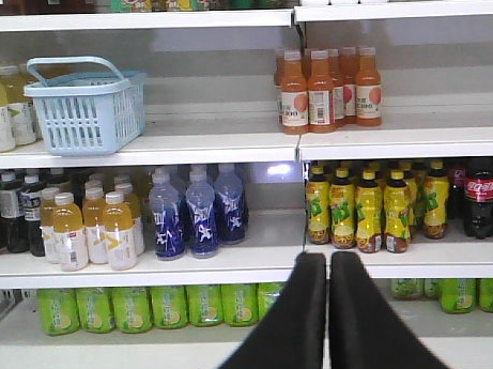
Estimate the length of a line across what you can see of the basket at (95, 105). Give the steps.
Real size ≈ 25.5 cm
Opposite edges: (35, 107), (145, 104)
Apparent size = √((145 - 35)² + (107 - 104)²) = 110 px
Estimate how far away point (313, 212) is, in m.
1.339
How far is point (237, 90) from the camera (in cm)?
147.9
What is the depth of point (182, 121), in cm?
146.4
